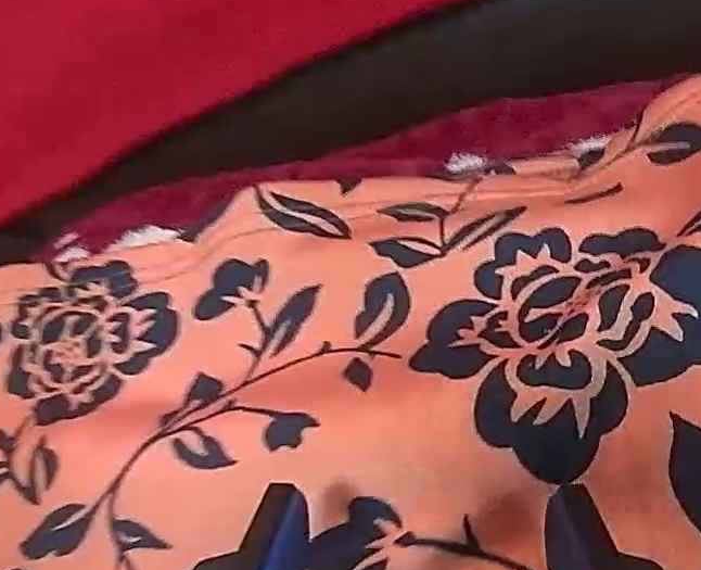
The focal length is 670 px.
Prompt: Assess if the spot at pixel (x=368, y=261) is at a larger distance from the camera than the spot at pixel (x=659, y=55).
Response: No

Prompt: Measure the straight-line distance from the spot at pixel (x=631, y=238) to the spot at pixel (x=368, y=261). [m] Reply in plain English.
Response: The actual distance between the spot at pixel (x=631, y=238) and the spot at pixel (x=368, y=261) is close to 0.077 m.

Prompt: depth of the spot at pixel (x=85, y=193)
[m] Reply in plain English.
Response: The depth at the spot at pixel (x=85, y=193) is 0.407 m.

